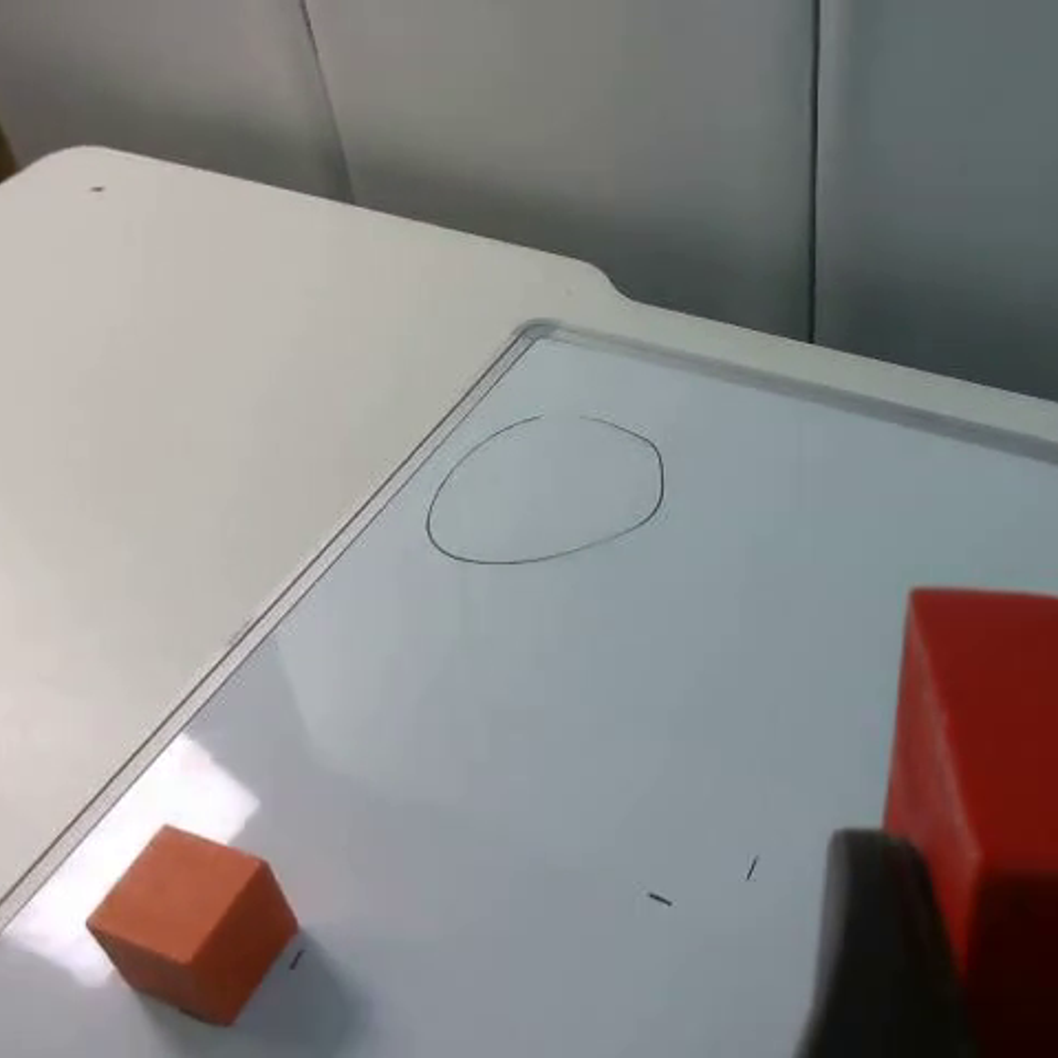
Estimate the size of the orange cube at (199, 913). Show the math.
Actual span ≈ 6.8 cm
Edge pixels: (145, 992), (242, 853)
Apparent span = √((242 - 145)² + (992 - 853)²) = 169 px
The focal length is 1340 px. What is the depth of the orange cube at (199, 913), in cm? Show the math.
Distance from the camera = focal length × actual span / apparent span = 1340 × 6.8 / 169 = 53.9 cm
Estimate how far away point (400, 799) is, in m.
0.610
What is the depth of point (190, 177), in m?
1.039
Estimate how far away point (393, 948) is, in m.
0.557
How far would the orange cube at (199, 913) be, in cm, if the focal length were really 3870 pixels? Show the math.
Distance from the camera = focal length × actual span / apparent span = 3870 × 6.8 / 169 = 155.7 cm
